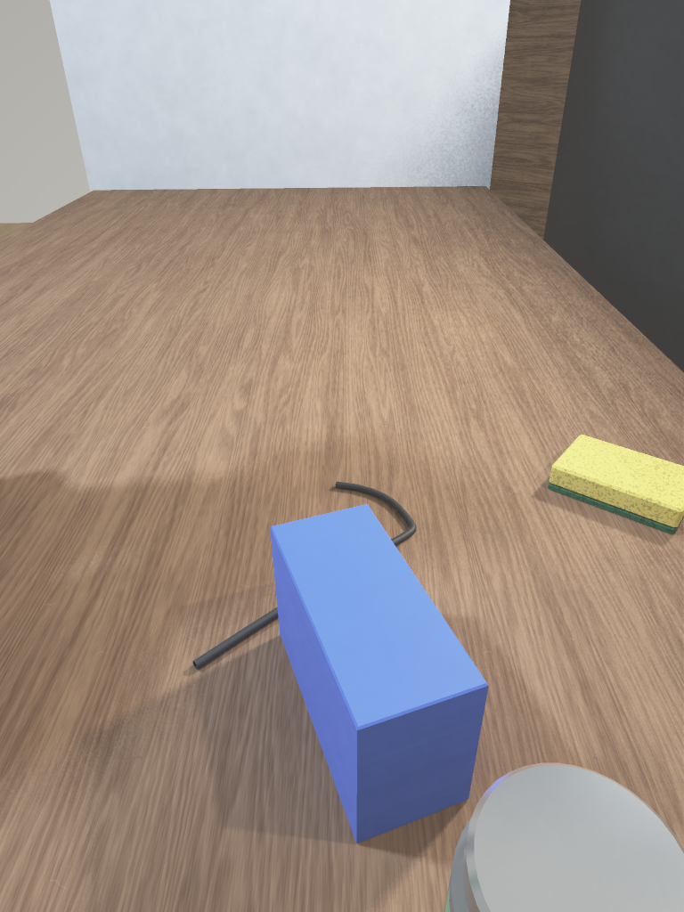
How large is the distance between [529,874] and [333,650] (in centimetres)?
13.7

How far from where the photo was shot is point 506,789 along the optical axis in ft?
0.620

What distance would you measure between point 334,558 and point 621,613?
0.731 ft

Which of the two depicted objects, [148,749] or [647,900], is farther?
[148,749]

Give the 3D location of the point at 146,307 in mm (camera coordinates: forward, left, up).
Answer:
(978, 305, 231)

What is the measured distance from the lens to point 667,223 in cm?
118.7

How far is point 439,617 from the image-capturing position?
12.19 inches

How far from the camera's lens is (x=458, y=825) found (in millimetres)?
317

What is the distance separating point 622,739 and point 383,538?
176 mm

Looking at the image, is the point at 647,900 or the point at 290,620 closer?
the point at 647,900

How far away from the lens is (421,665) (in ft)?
0.936

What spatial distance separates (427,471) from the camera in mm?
585

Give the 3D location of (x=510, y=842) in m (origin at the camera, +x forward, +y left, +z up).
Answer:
(0.176, -0.047, -0.109)

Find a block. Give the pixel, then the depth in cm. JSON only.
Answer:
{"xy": [376, 671], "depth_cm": 28.3}

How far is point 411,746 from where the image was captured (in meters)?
0.280

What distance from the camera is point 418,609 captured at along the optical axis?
1.031ft

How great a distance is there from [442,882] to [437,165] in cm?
185.7

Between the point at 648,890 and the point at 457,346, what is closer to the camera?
the point at 648,890
